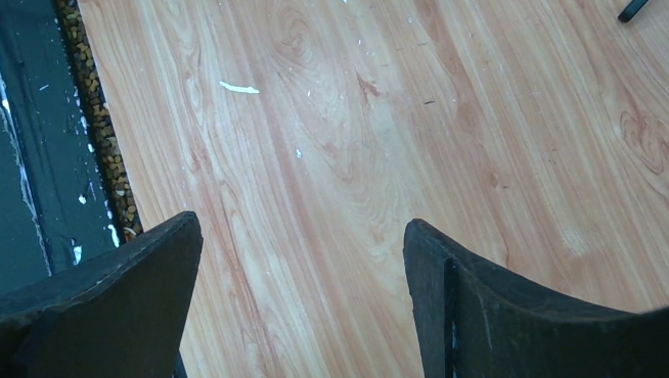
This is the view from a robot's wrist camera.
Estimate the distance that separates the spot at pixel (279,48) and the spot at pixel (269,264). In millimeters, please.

The distance is about 166 mm.

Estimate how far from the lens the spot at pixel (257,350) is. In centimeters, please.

The camera is 32.5 cm from the spot at pixel (257,350).

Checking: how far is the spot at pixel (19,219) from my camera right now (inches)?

Estimated at 13.9 in.

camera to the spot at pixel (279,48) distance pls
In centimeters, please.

Approximately 33.7 cm.

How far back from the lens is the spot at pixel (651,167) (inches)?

Around 11.8 in.

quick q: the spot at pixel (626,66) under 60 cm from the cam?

yes

